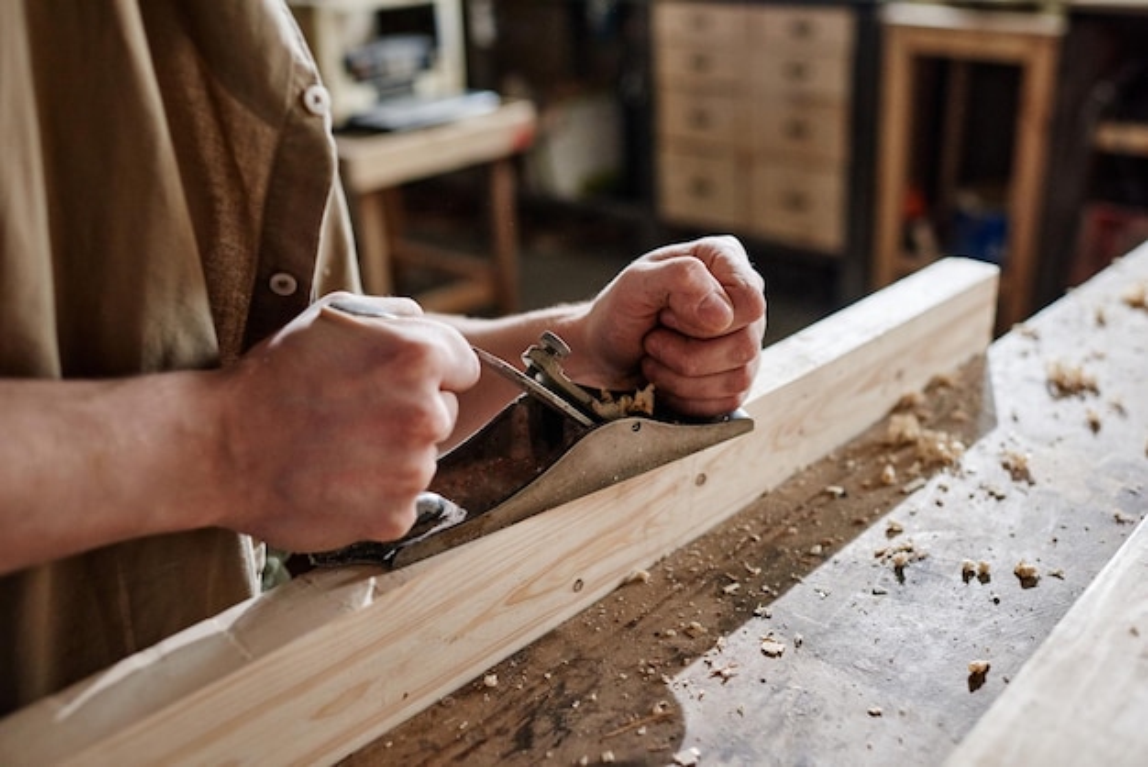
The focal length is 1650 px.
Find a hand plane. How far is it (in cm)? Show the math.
Pixel: (538, 457)
Edge pixels: (310, 560), (743, 413)
Apparent size = √((743 − 310)² + (560 − 413)²) = 457 px
True size ≈ 22.0 cm
Depth = focal length × true size / apparent size = 1650 × 22.0 / 457 = 79.4 cm
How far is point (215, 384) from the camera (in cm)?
67.7
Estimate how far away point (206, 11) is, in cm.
69.6
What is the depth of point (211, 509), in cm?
67.7
